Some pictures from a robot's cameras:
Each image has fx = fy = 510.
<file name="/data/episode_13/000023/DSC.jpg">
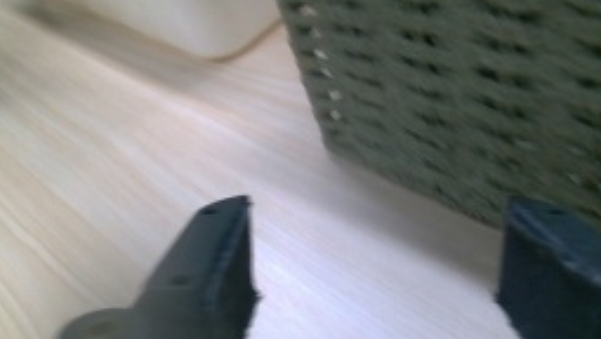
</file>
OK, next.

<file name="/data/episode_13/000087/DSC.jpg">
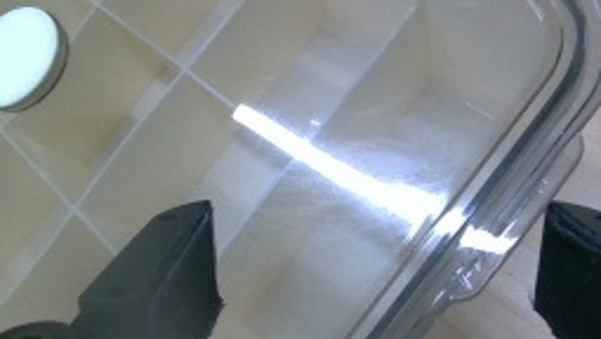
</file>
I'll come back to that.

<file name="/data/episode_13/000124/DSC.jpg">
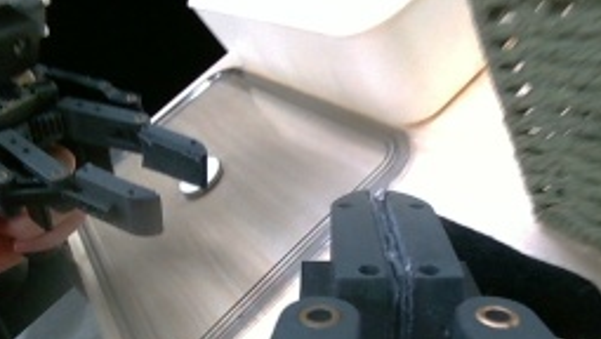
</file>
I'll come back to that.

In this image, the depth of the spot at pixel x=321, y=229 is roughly 29.0 centimetres.
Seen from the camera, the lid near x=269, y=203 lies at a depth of 33.4 centimetres.
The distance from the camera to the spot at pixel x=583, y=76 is 14.4 centimetres.
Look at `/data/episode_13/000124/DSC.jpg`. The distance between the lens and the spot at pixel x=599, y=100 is 14.6 centimetres.
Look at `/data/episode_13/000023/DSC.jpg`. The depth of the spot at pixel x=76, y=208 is 26.4 centimetres.
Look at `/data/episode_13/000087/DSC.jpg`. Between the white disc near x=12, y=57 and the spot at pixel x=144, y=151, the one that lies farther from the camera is the spot at pixel x=144, y=151.
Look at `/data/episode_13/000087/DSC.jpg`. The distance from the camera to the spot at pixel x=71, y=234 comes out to 18.7 centimetres.
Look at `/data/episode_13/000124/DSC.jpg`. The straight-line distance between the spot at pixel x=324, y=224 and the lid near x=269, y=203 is 5.5 centimetres.
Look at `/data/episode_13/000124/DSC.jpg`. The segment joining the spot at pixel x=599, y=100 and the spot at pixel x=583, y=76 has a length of 0.9 centimetres.
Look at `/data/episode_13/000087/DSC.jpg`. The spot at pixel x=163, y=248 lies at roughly 8.1 centimetres from the camera.
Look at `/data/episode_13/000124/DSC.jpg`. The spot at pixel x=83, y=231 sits 44.1 centimetres from the camera.
